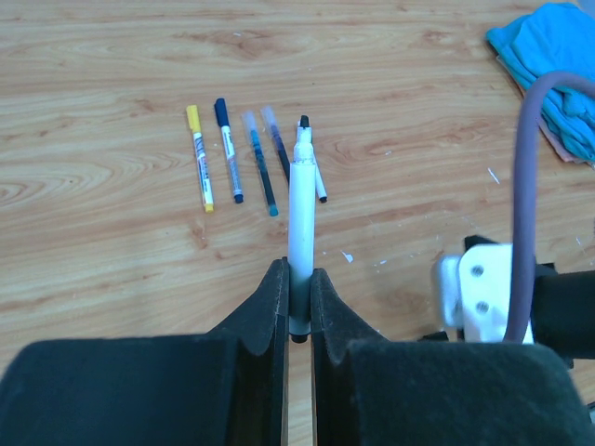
| the slim white plastic marker pen at 301,214 vs the surface at 112,124 nearer | The slim white plastic marker pen at 301,214 |
| the surface at 140,257 distance from viewpoint | 15 inches |
| distance from the surface at 232,97 to the slim white plastic marker pen at 301,214 | 15 inches |
| sensor-to-surface at 232,97 distance | 18 inches |
| the surface at 232,31 depth value | 20 inches |
| the surface at 493,145 or the surface at 306,173 in front | The surface at 306,173 |
| the surface at 125,65 z distance from camera | 18 inches |
